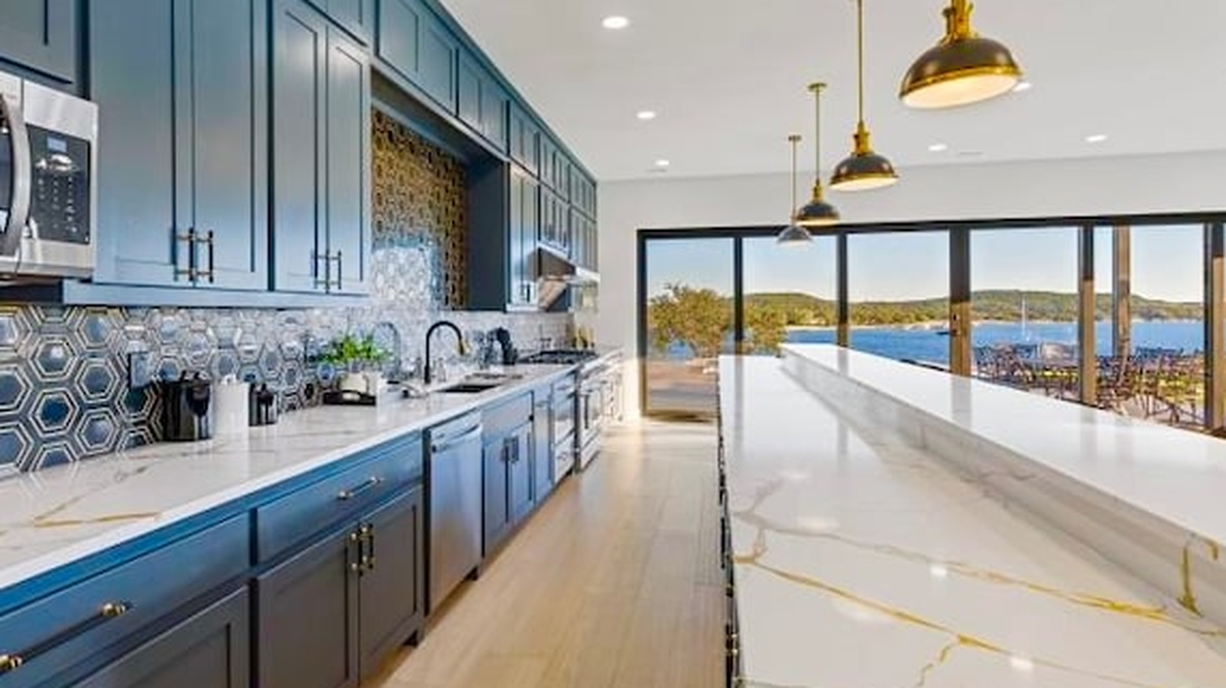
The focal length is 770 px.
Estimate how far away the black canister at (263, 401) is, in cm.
260.9
